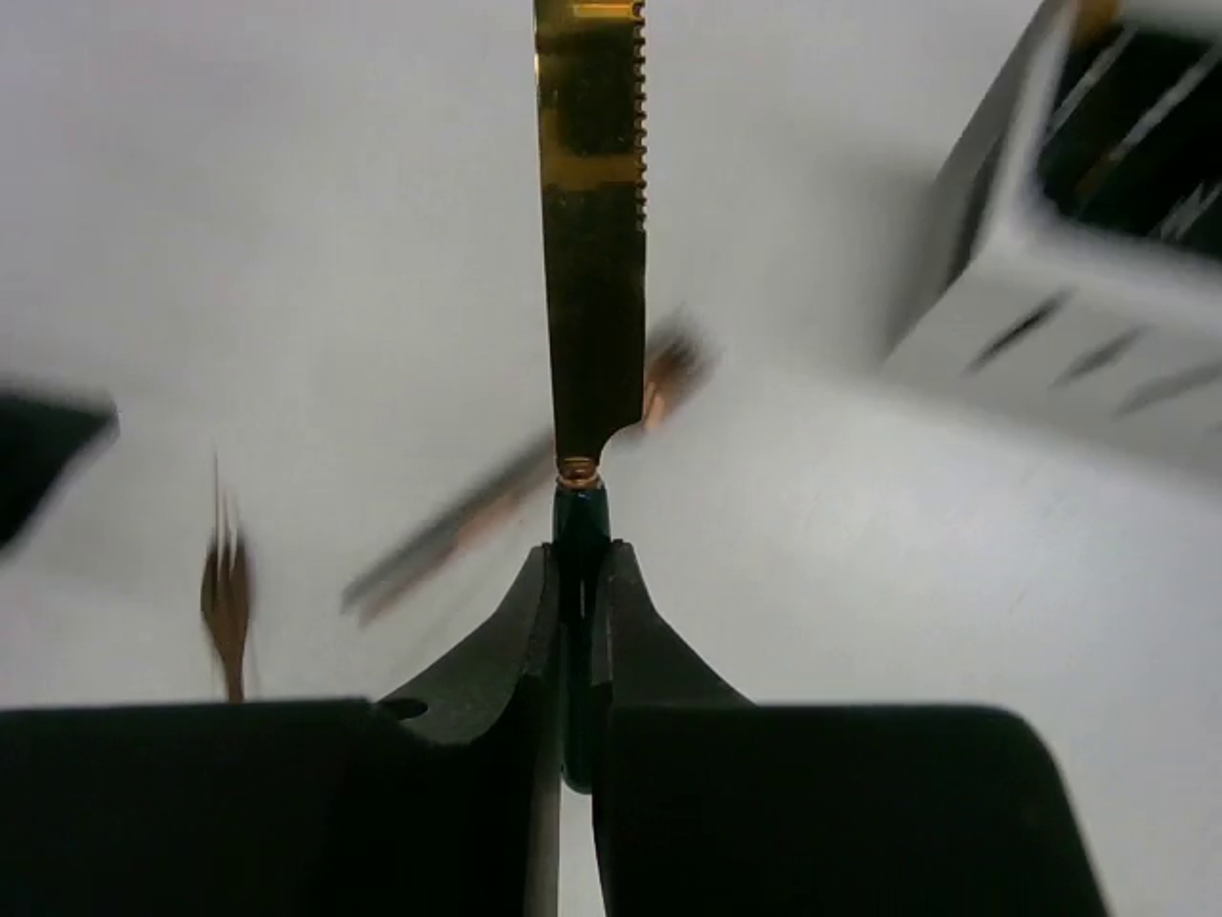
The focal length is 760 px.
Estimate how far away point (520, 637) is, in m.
0.097
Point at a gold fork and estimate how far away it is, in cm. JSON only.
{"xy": [226, 568], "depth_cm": 37.1}
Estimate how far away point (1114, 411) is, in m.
0.330
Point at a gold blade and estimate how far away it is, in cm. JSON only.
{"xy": [587, 42], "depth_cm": 9.5}
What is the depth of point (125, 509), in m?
0.383
